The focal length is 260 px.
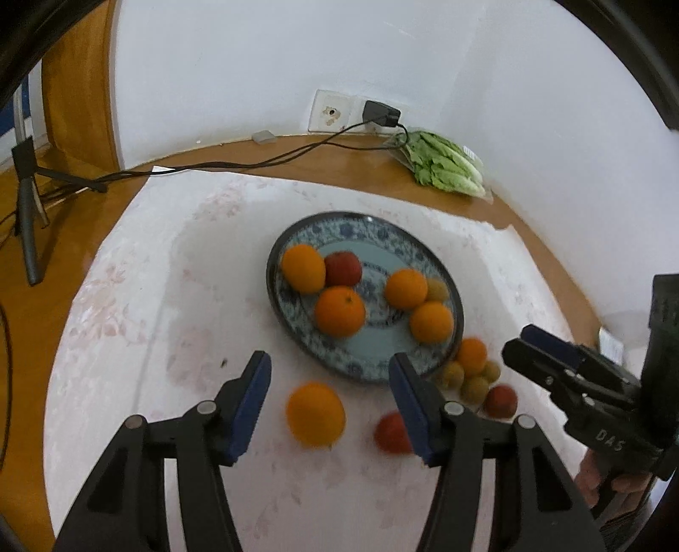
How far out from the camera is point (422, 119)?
0.548 metres

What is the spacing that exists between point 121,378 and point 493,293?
1.247 ft

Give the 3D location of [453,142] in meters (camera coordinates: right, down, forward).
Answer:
(0.254, -0.304, 0.430)

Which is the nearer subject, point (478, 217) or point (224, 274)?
point (224, 274)

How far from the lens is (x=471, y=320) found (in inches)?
9.56

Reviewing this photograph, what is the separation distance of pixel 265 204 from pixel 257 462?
0.791 ft

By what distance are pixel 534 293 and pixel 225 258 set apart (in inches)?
16.14

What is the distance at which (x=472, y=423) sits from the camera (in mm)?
63

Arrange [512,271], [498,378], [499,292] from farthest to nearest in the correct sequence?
1. [512,271]
2. [499,292]
3. [498,378]

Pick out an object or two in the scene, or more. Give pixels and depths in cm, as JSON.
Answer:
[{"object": "loose round orange", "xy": [315, 414], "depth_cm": 12.7}]

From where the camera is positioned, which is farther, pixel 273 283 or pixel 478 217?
pixel 478 217

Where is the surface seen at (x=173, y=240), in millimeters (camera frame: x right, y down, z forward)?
(-142, -45, 204)

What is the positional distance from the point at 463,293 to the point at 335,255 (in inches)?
6.30

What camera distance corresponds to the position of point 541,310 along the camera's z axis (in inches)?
11.32

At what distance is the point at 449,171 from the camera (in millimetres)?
411

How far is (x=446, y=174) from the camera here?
0.410 meters

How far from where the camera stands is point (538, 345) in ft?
0.497

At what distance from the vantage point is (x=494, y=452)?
5.8cm
